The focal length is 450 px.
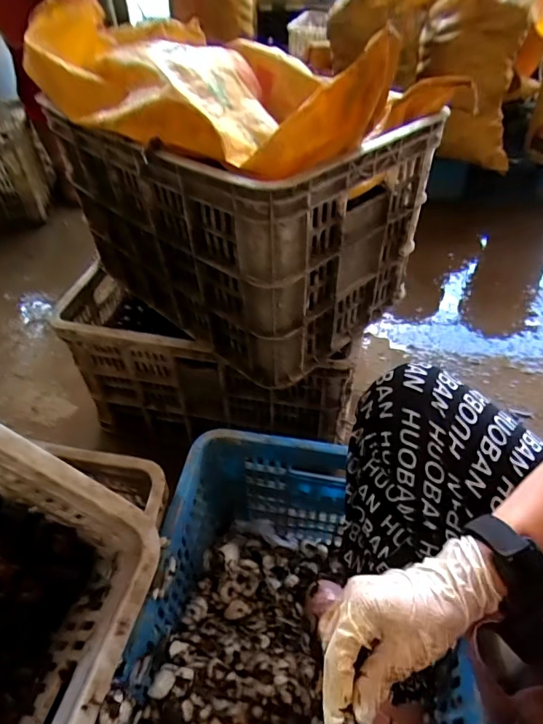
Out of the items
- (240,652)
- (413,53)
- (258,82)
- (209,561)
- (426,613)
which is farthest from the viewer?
(413,53)

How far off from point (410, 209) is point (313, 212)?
19.4cm

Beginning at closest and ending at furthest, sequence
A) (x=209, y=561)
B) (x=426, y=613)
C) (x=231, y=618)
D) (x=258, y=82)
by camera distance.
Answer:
(x=426, y=613) < (x=231, y=618) < (x=209, y=561) < (x=258, y=82)

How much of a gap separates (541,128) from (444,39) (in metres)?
0.350

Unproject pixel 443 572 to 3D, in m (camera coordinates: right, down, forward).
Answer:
(0.128, 0.157, 0.334)

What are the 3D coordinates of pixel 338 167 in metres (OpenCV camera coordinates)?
(0.068, -0.195, 0.450)

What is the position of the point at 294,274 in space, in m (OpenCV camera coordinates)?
(0.027, -0.102, 0.522)

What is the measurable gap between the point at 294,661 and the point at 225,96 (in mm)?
715

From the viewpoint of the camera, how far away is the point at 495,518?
0.349 meters

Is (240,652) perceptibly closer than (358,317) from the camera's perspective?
Yes

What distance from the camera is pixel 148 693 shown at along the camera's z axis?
47.8cm

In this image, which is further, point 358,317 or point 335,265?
point 358,317

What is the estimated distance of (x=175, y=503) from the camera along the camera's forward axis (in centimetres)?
54.0

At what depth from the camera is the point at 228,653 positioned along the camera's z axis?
547 mm

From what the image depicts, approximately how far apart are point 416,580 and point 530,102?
148.8 centimetres

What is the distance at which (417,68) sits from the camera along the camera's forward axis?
1.150 m

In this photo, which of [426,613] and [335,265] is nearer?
[426,613]

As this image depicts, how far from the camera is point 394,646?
0.312 meters

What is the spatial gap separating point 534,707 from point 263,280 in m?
0.447

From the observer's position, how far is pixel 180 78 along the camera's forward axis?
0.530 meters

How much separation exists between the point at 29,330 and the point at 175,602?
976mm

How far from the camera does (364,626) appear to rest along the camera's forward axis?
31.3 centimetres

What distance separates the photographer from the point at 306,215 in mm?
478
